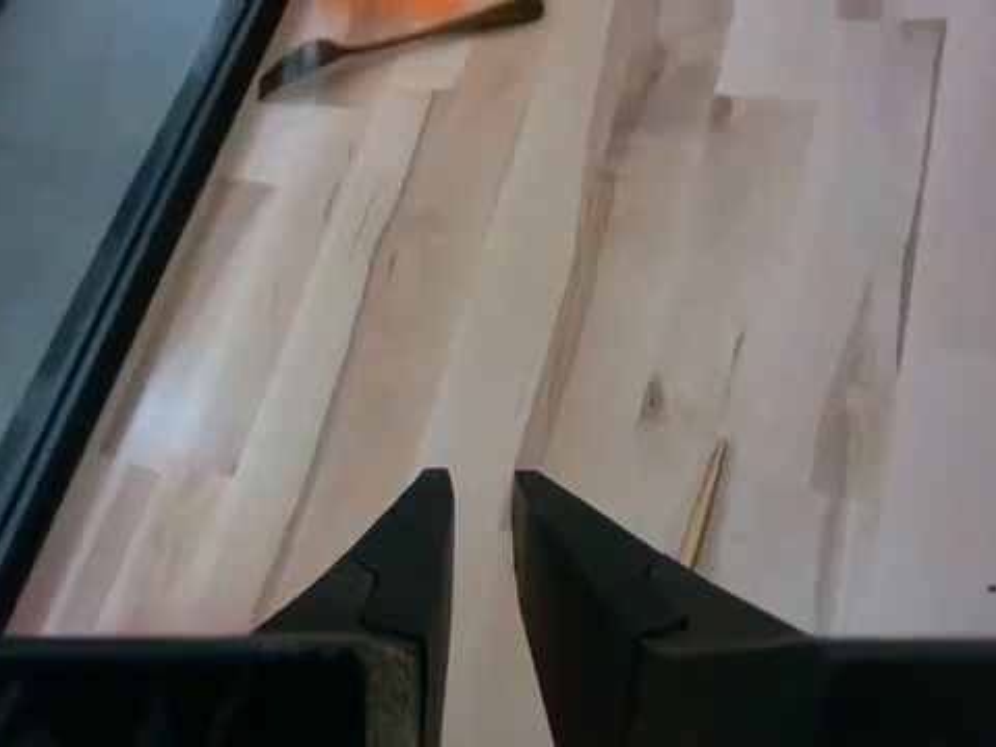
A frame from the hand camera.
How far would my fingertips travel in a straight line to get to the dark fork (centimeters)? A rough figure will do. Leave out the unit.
37
